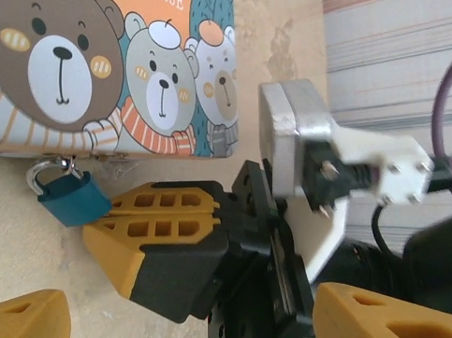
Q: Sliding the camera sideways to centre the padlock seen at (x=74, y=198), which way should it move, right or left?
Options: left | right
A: left
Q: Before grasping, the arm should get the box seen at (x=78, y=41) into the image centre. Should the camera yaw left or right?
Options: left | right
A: left
